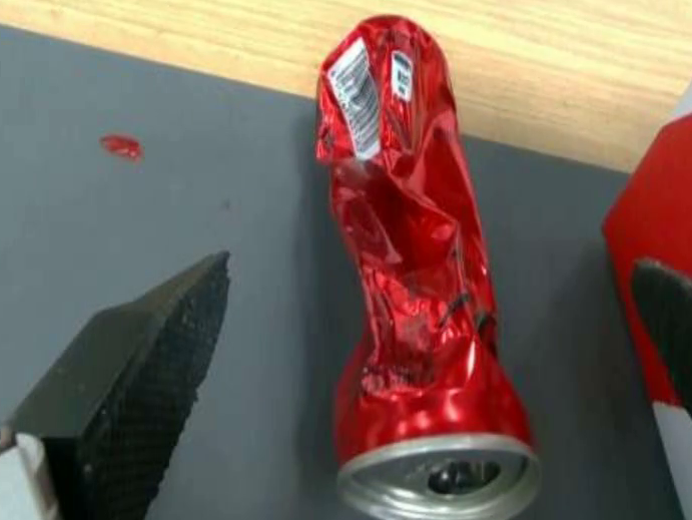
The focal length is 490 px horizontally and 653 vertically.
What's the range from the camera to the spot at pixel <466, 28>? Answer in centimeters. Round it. 29 cm
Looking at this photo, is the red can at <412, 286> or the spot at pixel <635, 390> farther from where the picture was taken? The spot at pixel <635, 390>
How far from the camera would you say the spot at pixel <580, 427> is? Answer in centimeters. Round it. 17 cm
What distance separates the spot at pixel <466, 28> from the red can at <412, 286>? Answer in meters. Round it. 0.21 m
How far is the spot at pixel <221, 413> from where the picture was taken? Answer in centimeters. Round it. 16 cm
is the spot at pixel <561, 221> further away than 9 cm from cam Yes
